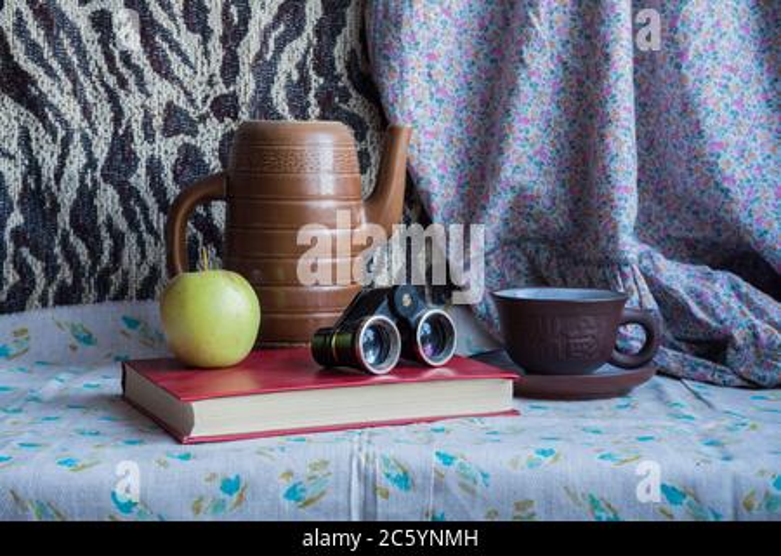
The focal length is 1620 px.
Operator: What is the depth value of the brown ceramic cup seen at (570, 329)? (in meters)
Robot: 1.23 m
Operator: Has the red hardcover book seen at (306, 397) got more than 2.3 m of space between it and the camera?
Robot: no
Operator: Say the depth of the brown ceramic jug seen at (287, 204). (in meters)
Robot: 1.29 m
